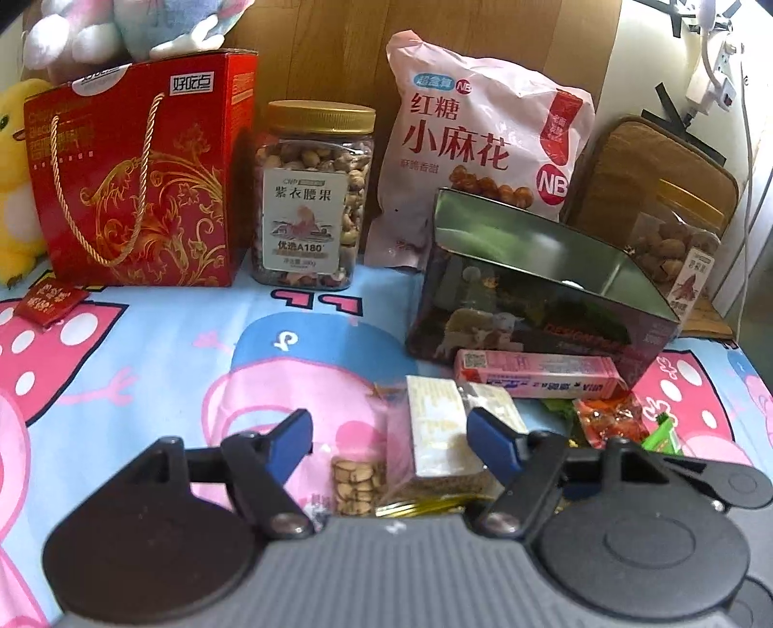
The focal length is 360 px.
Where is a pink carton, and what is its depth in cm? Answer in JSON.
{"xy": [536, 379], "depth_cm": 22.5}
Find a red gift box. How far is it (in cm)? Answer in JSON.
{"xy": [140, 189], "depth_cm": 19.1}
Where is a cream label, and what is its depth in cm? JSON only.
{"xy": [445, 437], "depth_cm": 15.1}
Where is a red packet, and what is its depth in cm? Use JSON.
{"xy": [608, 418], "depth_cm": 20.6}
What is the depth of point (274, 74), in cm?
27.9
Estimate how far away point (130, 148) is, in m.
0.186
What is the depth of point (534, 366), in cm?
22.7
